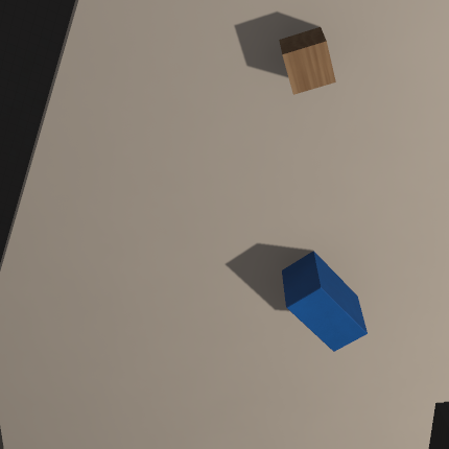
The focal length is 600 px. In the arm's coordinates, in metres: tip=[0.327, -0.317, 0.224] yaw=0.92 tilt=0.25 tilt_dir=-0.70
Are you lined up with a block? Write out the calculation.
Block: at (307, 61)
Going straight down, the gripper lands at: (222, 50)
Offset right in the image ≈ 0.053 m
Offset up in the image ≈ 0.003 m
Image right, in the arm's axes = (cos(yaw), sin(yaw)) = (cos(0.92), sin(0.92)) = (0.606, 0.796)
Image up, in the arm's axes = (-sin(yaw), cos(yaw)) = (-0.796, 0.606)
Move = offset right · image right + offset up · image up = 0.053 · (0.606, 0.796) + 0.003 · (-0.796, 0.606) = (0.030, 0.044) m
New position = tip + move = (0.327, -0.317) + (0.030, 0.044) = (0.357, -0.273) m
Distance to move = √(0.030² + 0.044²) = 0.053 m
Lined up (within 0.02 m)? 0.053 ≥ 0.02, so no
